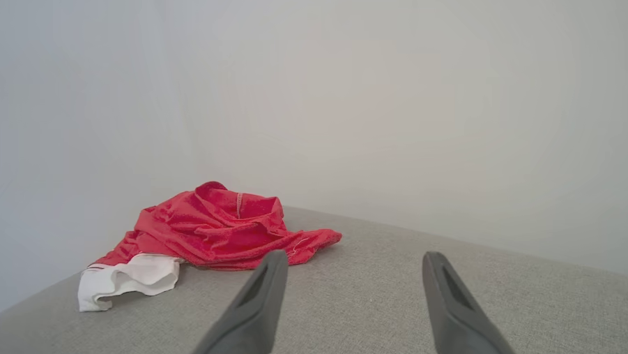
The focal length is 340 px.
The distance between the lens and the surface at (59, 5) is 31.6 in.
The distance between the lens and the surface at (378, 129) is 24.9 in.
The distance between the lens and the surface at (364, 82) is 24.5 in.
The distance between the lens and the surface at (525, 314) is 10.6 in.
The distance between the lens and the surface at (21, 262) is 30.8 in.
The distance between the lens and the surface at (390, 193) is 25.9 in.
